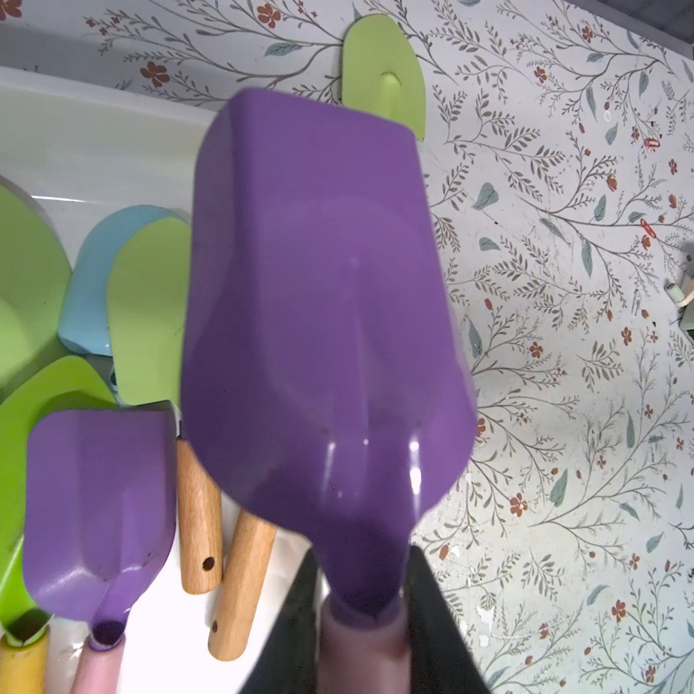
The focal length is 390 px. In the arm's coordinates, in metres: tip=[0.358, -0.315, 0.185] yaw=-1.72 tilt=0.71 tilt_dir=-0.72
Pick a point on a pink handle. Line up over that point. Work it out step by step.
Pink handle: at (363, 656)
Where the gripper would land: (250, 461)
Gap right in the picture ≈ -0.011 m (measured parallel to the ground, though from here the point appears right of the landing spot)
Gap up in the picture ≈ -0.004 m
Picture right, in the arm's axes = (cos(yaw), sin(yaw)) = (cos(-1.72), sin(-1.72)) = (-0.149, -0.989)
Picture up, in the arm's axes = (-sin(yaw), cos(yaw)) = (0.989, -0.149)
Move = gap right · picture right + gap up · picture up = -0.011 · (-0.149, -0.989) + (-0.004) · (0.989, -0.149) = (-0.002, 0.011) m
New position = tip + move = (0.358, -0.315) + (-0.002, 0.011) = (0.356, -0.304) m
Length of the move = √((-0.002)² + 0.011²) = 0.011 m
Lined up before moving (within 0.02 m)? 0.011 < 0.02, so yes
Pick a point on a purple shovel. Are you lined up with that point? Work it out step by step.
Purple shovel: at (101, 456)
Where the gripper would land: (250, 461)
Gap right in the picture ≈ -0.072 m
Gap up in the picture ≈ 0.013 m
Picture right, in the arm's axes = (cos(yaw), sin(yaw)) = (cos(-1.72), sin(-1.72)) = (-0.149, -0.989)
Picture up, in the arm's axes = (-sin(yaw), cos(yaw)) = (0.989, -0.149)
Move = gap right · picture right + gap up · picture up = -0.072 · (-0.149, -0.989) + 0.013 · (0.989, -0.149) = (0.024, 0.069) m
New position = tip + move = (0.358, -0.315) + (0.024, 0.069) = (0.382, -0.246) m
Length of the move = √(0.024² + 0.069²) = 0.073 m
Lined up (within 0.02 m)? 0.073 ≥ 0.02, so no
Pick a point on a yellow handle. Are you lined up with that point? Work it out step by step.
Yellow handle: at (20, 663)
Where the gripper would land: (250, 461)
Gap right in the picture ≈ -0.096 m
Gap up in the picture ≈ -0.063 m
Picture right, in the arm's axes = (cos(yaw), sin(yaw)) = (cos(-1.72), sin(-1.72)) = (-0.149, -0.989)
Picture up, in the arm's axes = (-sin(yaw), cos(yaw)) = (0.989, -0.149)
Move = gap right · picture right + gap up · picture up = -0.096 · (-0.149, -0.989) + (-0.063) · (0.989, -0.149) = (-0.048, 0.104) m
New position = tip + move = (0.358, -0.315) + (-0.048, 0.104) = (0.310, -0.211) m
Length of the move = √((-0.048)² + 0.104²) = 0.115 m
Lined up (within 0.02 m)? 0.115 ≥ 0.02, so no
